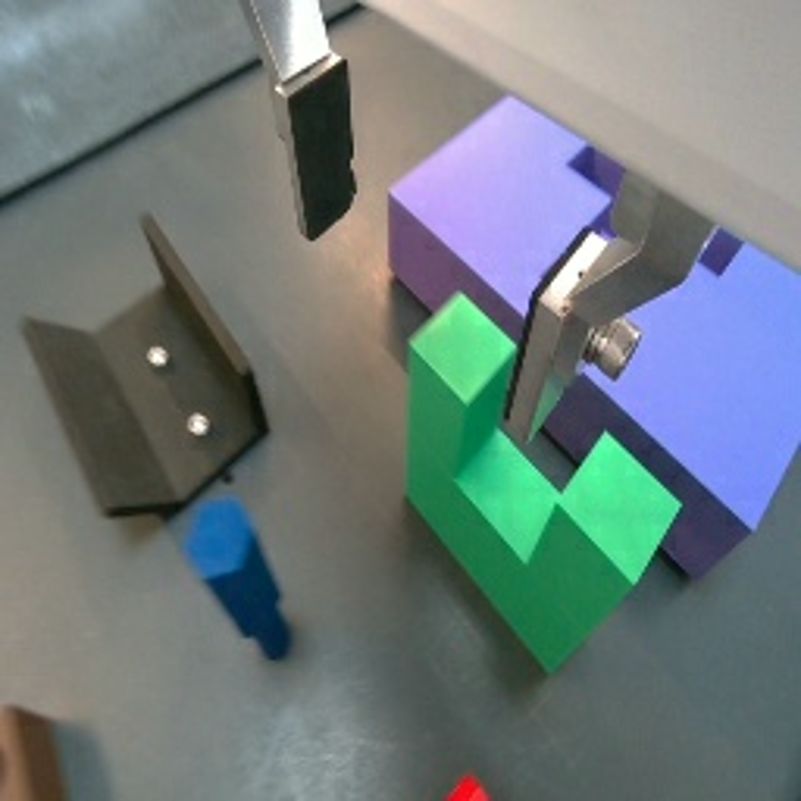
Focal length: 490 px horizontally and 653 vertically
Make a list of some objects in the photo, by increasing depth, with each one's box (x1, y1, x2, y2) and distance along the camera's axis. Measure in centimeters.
blue hexagonal peg: [185, 497, 291, 660], 15.4 cm
green U-shaped block: [407, 294, 679, 673], 18.1 cm
purple block: [391, 100, 801, 576], 23.5 cm
black angled bracket: [25, 216, 269, 516], 29.2 cm

